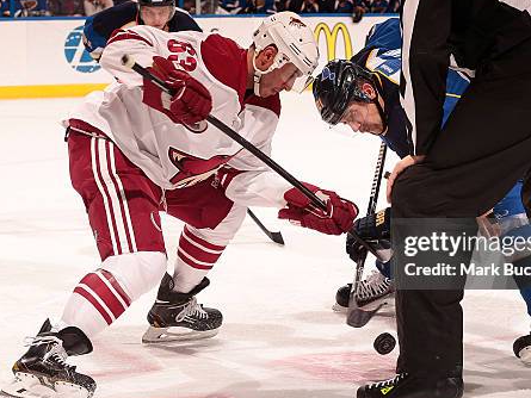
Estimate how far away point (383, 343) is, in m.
3.398
